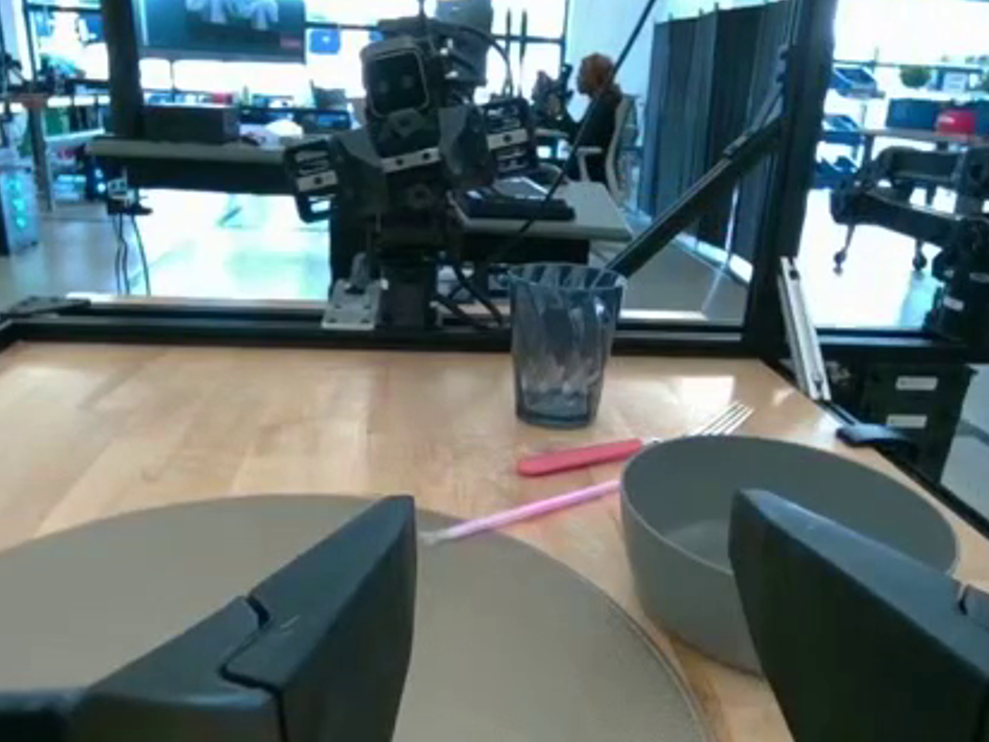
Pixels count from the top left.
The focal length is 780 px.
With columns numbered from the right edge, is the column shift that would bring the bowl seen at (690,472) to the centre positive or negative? positive
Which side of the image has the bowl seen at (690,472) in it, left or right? right
